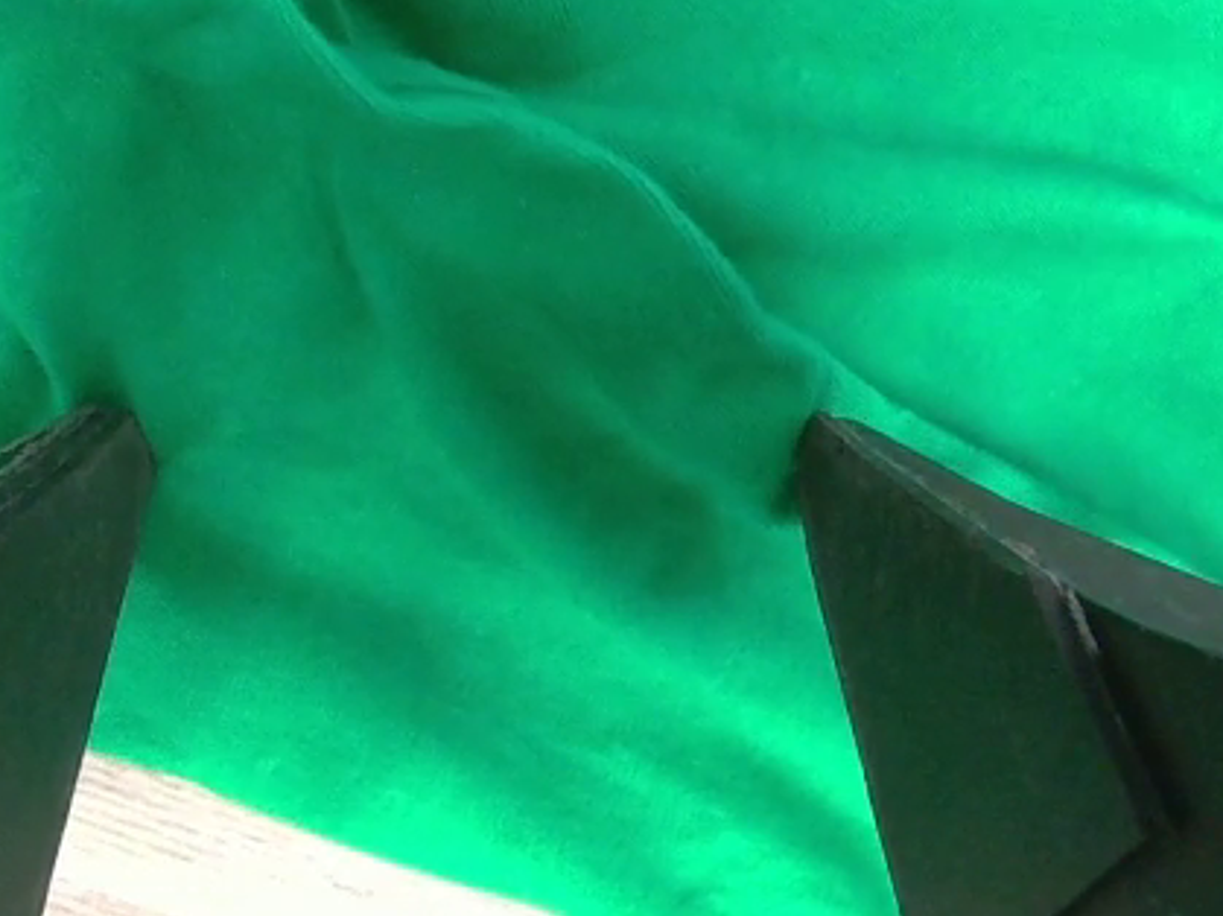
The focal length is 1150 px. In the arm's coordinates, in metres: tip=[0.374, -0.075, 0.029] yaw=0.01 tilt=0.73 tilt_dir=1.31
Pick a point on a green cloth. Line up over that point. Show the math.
Green cloth: at (494, 56)
Where the gripper would land: (455, 434)
Error right in the picture ≈ 0.007 m
Error up in the picture ≈ 0.051 m
Picture right, in the arm's axes = (cos(yaw), sin(yaw)) = (cos(0.01), sin(0.01)) = (1.000, 0.010)
Picture up, in the arm's axes = (-sin(yaw), cos(yaw)) = (-0.010, 1.000)
Move = error right * picture right + error up * picture up = 0.007 * (1.000, 0.010) + 0.051 * (-0.010, 1.000) = (0.006, 0.051) m
Goal = tip + move = (0.374, -0.075) + (0.006, 0.051) = (0.380, -0.024) m
Length of the move = sqrt(0.006^2 + 0.051^2) = 0.051 m
Lined up to begin with (within 0.02 m)? 0.051 >= 0.02, so no
